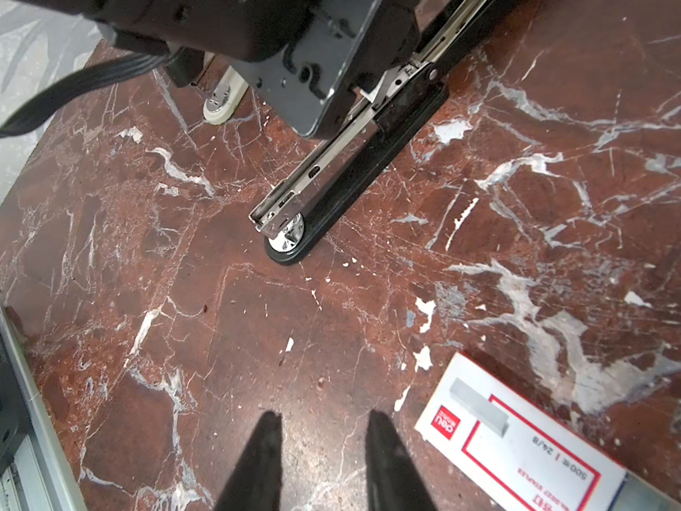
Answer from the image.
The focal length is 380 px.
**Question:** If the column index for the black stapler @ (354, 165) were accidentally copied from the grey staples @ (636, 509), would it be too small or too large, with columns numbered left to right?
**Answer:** too large

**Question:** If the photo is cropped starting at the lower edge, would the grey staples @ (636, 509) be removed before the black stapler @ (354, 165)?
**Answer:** yes

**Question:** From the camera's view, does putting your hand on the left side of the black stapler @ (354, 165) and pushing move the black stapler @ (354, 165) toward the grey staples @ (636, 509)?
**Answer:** yes

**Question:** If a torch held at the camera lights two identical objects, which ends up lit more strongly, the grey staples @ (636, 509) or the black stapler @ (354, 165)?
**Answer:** the grey staples

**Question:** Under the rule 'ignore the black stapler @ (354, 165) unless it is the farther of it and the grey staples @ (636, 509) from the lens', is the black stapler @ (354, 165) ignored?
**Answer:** no

